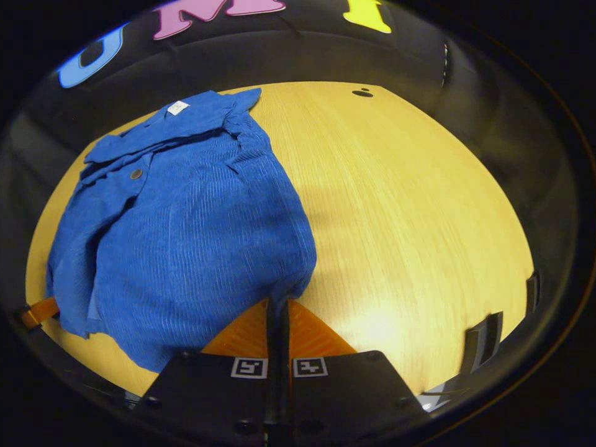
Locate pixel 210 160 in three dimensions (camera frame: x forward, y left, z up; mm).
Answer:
(222, 108, 92)

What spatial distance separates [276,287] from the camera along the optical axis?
0.452 ft

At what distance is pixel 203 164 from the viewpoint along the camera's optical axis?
0.22 metres

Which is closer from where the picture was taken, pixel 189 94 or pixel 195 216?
pixel 195 216

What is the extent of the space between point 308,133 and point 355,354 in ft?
0.98

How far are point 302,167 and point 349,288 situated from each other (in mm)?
159

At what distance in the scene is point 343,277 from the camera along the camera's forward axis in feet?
0.50

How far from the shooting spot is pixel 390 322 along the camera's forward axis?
0.13 metres

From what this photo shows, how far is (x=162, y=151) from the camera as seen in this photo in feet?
0.80

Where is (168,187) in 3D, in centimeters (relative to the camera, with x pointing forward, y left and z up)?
(19.8, 15.4, 5.1)

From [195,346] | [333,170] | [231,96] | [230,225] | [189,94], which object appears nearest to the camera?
[195,346]

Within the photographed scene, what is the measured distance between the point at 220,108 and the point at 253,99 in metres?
0.08

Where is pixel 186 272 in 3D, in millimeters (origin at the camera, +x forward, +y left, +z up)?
(140, 91, -46)

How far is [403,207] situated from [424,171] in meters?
0.10

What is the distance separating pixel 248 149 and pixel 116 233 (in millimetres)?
197

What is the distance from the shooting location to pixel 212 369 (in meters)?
0.05

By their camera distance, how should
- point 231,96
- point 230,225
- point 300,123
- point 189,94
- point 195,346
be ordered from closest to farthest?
1. point 195,346
2. point 230,225
3. point 300,123
4. point 231,96
5. point 189,94

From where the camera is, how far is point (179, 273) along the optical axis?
0.455 ft

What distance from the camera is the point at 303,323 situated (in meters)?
0.10

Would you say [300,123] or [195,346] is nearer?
[195,346]

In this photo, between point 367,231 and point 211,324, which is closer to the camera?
point 211,324

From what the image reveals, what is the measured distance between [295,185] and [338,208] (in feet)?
0.17

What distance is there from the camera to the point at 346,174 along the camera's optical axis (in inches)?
8.62
